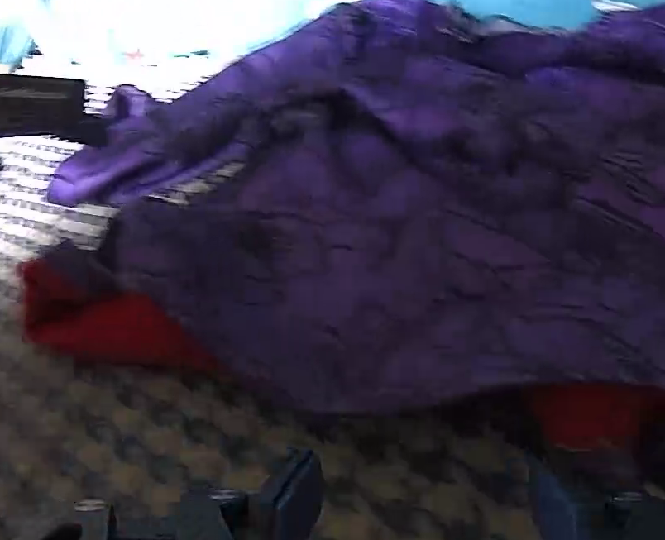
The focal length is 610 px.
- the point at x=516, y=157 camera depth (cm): 29.0
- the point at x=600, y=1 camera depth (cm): 44.4
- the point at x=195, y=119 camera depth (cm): 45.3
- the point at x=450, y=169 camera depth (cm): 31.1
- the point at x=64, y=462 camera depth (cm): 24.4
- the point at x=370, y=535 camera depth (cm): 18.0
